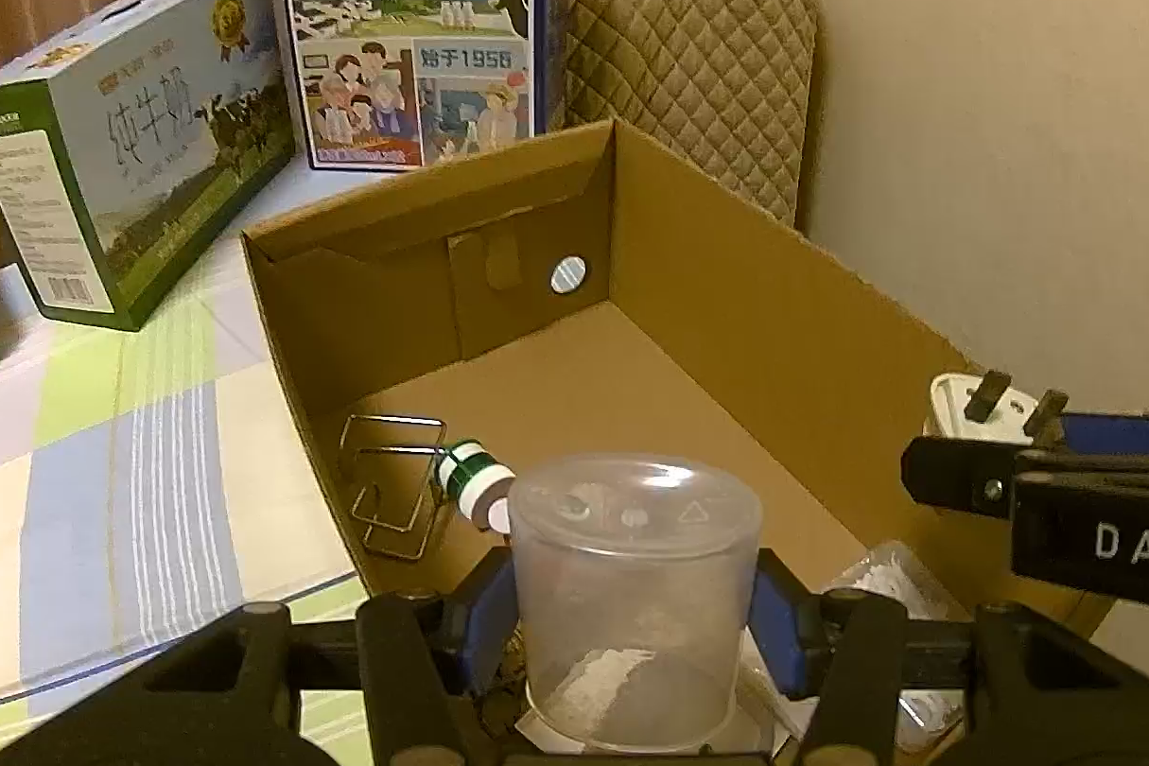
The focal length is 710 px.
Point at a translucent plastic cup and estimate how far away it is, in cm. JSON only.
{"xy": [635, 555], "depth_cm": 11.9}
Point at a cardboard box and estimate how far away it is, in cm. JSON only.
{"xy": [130, 132], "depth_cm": 37.3}
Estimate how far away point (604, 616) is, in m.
0.123
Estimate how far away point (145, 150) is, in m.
0.393
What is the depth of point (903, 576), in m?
0.296
